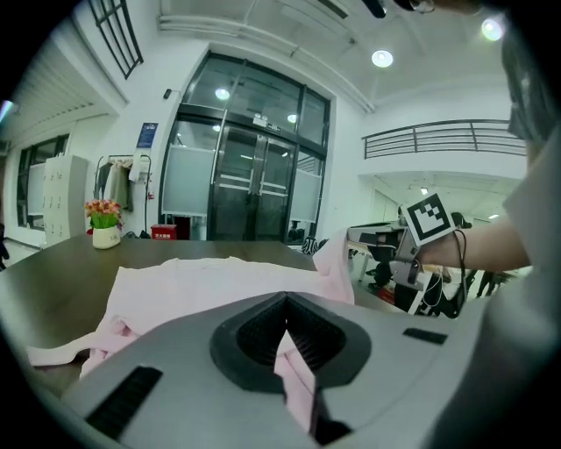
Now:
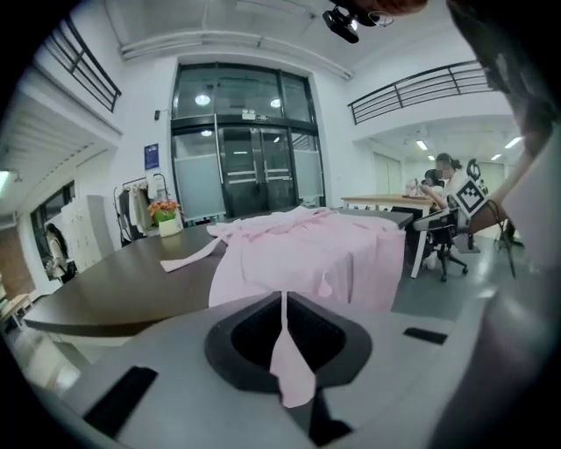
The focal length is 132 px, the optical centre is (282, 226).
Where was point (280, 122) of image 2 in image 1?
[290, 137]
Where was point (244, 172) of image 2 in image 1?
[238, 178]
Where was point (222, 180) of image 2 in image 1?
[212, 180]
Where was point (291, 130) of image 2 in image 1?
[299, 148]
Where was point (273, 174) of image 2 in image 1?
[268, 188]
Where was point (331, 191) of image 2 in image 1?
[324, 220]
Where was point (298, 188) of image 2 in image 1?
[291, 209]
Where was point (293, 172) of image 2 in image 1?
[290, 191]
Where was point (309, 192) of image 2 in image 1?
[302, 216]
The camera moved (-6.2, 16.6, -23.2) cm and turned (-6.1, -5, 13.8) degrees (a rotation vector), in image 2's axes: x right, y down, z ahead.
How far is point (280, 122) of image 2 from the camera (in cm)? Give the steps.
Match in image 1: (290, 137)
Lens distortion: too large to triangulate
Estimated depth ≈ 263.5 cm
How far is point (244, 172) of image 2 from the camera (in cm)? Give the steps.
Match in image 1: (238, 178)
Lens distortion: small
With the camera's turn undone = (238, 178) rotated by (6.1, 5, -13.8) degrees = (237, 174)
Parallax in x = 237 - 244 = -7 px, too small to triangulate
Estimated depth ≈ 262.2 cm
